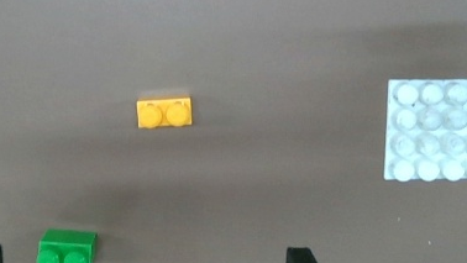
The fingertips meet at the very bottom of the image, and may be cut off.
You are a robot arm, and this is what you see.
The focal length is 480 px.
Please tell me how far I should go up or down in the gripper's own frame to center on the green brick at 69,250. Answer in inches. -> Move 6.9 in down.
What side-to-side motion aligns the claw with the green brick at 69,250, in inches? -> It's 4.6 in to the left.
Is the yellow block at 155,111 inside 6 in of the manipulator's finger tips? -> No
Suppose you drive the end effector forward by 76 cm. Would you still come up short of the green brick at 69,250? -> No
